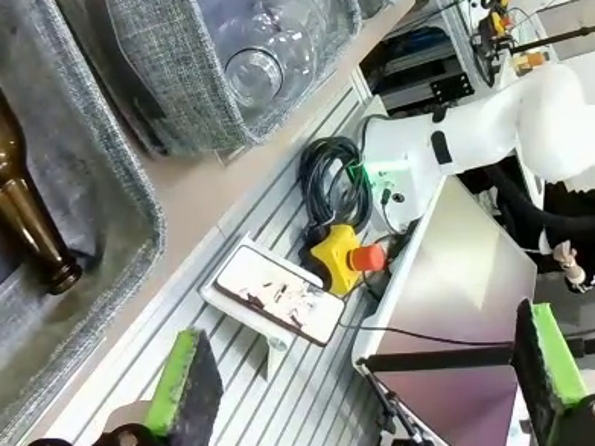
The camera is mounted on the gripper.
depth from camera for the point at (0, 221)
Answer:
11.3 in
From this vantage point, how far off is the point at (394, 12)?
Answer:
34.3 in
Which is farther out, the point at (259, 408) or the point at (12, 151)?
Answer:
The point at (259, 408)
What's the distance to the point at (372, 324) from the camera position?
Answer:
33.7 in
Guess how far the point at (236, 329) is from the lens.
Answer:
26.3 in
Could you estimate how far the point at (323, 69) is from the camera?
Answer:
18.9 in
Estimate the real-world distance between the point at (236, 329) and the point at (323, 69).
Answer:
13.4 in
